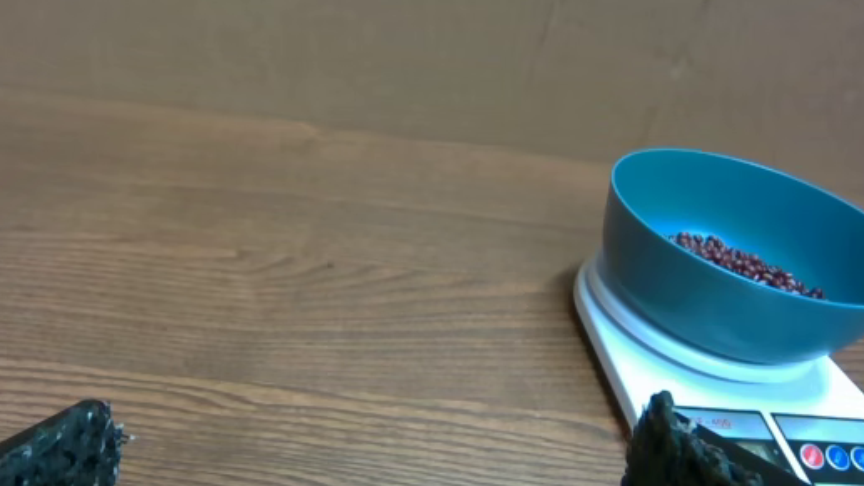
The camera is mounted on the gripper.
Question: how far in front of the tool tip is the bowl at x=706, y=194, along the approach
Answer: I'd say 29.9 cm.

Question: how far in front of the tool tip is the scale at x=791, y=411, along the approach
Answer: I'd say 15.9 cm.

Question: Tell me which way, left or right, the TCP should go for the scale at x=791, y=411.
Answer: Right for the scale at x=791, y=411.

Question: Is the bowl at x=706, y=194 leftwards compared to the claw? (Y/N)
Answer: N.

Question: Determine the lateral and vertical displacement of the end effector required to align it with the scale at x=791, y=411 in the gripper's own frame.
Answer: It's 23.0 cm to the right and 14.8 cm down in the gripper's frame.

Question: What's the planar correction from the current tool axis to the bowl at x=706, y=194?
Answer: Aligning the claw with the bowl at x=706, y=194 in the gripper frame takes 23.6 cm to the right and 7.2 cm down.

